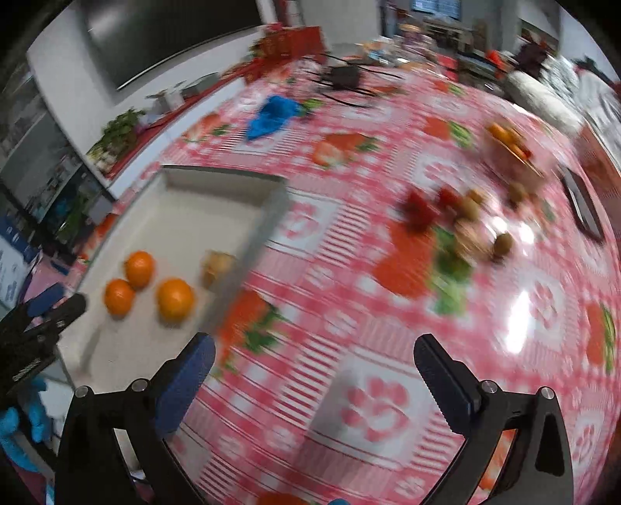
<question>Assess if the spot at pixel 118,227 is at a larger distance from the camera than the spot at pixel 260,134. Answer in JSON.</question>
<answer>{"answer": false}</answer>
<question>What's the range from the camera to the spot at pixel 450,260, in inches? Roughly is fine. Answer in JSON.</question>
<answer>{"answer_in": 7}</answer>
<question>Depth reading at the spot at pixel 459,112, in inches? Roughly is fine. Answer in JSON.</question>
<answer>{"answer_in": 12}</answer>
<question>Could you estimate how far the spot at pixel 232,86 is from the camera, in inches? Roughly is fine. Answer in JSON.</question>
<answer>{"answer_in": 61}</answer>
<question>Can you tell me which is farther away, the spot at pixel 387,419 or the spot at pixel 389,106? Answer in JSON.</question>
<answer>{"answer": "spot at pixel 389,106"}</answer>
